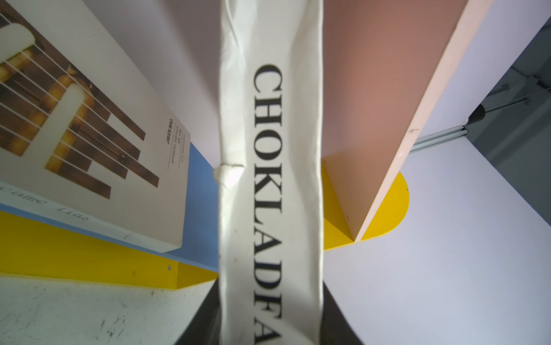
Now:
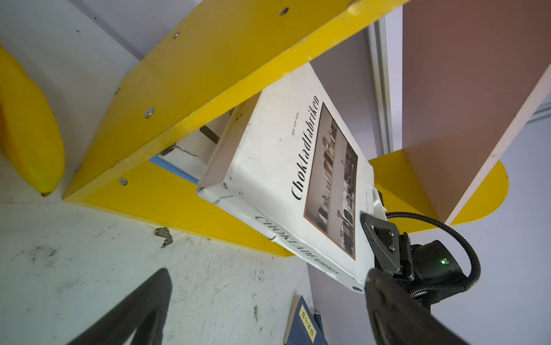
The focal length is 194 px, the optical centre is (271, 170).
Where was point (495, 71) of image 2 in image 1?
out of view
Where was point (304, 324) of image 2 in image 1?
out of view
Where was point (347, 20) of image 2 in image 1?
moved
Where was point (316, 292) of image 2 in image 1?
hidden
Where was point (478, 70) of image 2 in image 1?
out of view
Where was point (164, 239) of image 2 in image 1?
out of view
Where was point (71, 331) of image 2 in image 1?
out of view
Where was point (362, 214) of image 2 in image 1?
hidden
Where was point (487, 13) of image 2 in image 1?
out of view
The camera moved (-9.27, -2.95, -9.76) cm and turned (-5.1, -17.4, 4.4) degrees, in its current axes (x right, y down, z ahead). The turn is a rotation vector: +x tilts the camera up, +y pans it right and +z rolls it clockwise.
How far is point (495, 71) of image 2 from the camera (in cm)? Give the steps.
In image 1: out of view, so can't triangulate
Depth by eye ≈ 15.3 cm
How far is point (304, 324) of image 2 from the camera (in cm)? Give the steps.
In image 1: out of view, so can't triangulate
Depth by eye ≈ 53.1 cm
